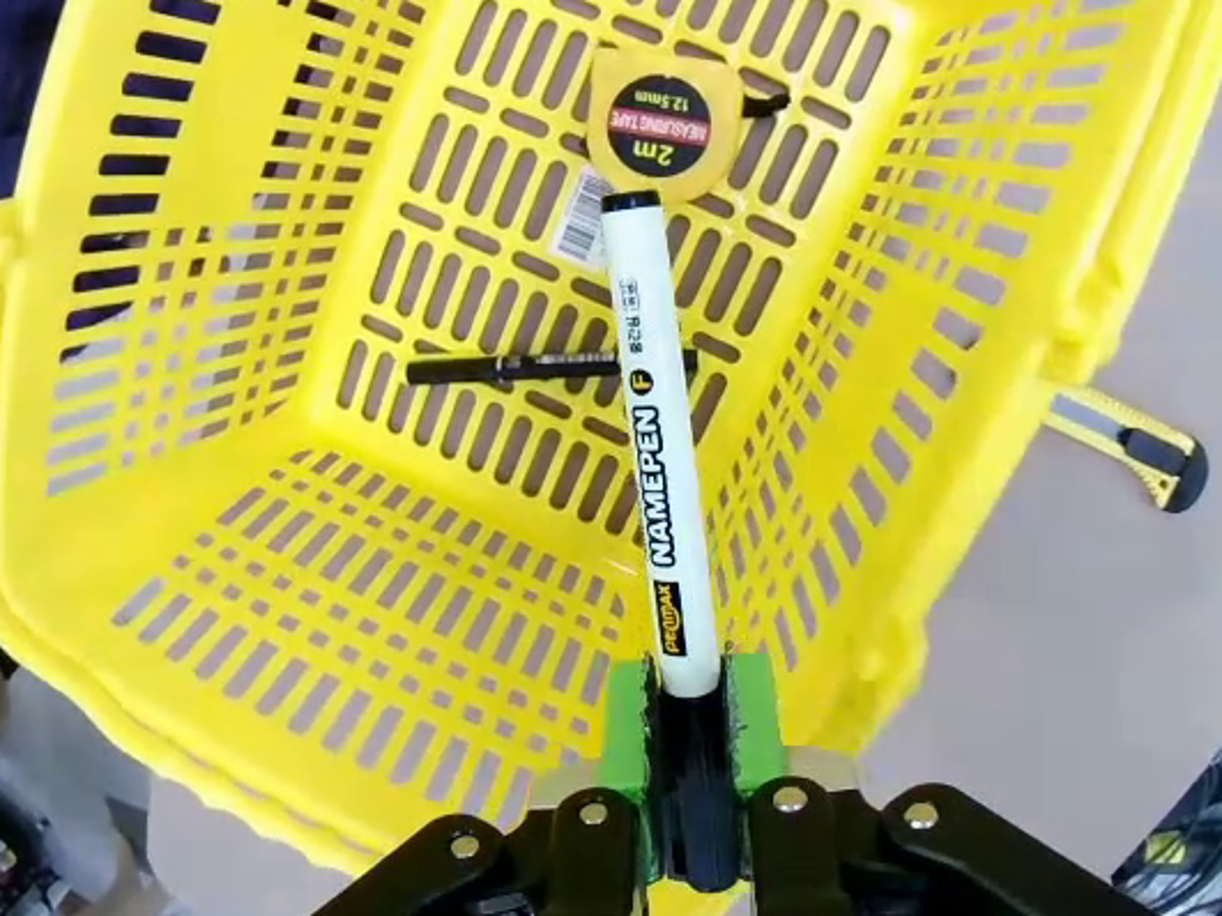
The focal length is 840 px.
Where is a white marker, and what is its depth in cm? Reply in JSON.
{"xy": [654, 387], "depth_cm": 12.5}
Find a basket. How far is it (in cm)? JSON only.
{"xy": [339, 590], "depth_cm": 29.7}
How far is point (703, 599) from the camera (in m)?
0.135
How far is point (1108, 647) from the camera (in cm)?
37.5
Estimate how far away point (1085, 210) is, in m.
0.149
